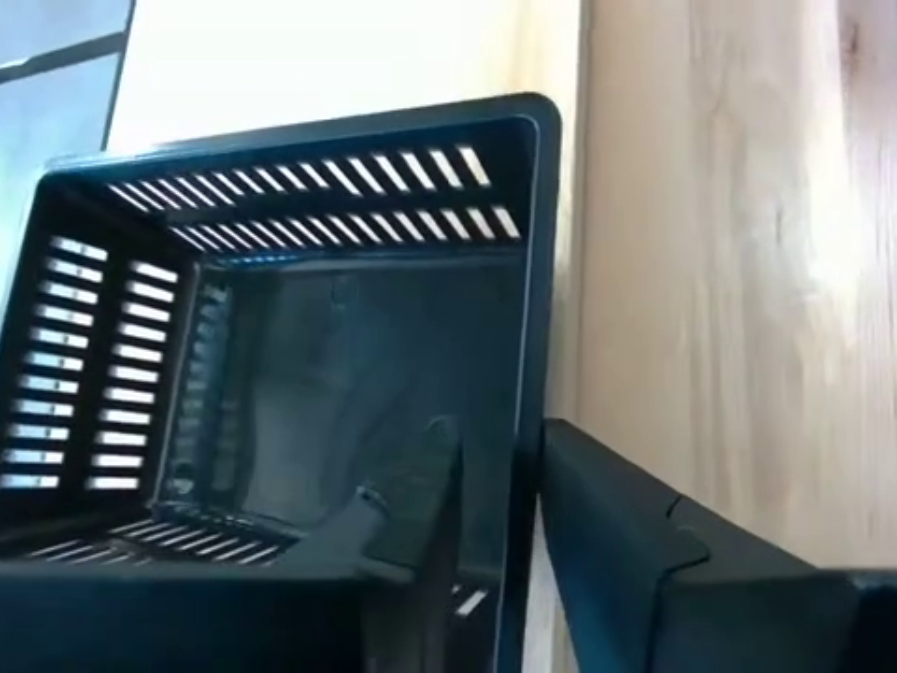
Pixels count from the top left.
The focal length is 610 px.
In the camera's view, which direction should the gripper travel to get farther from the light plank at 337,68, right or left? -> right
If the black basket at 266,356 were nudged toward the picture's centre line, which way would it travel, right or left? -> right
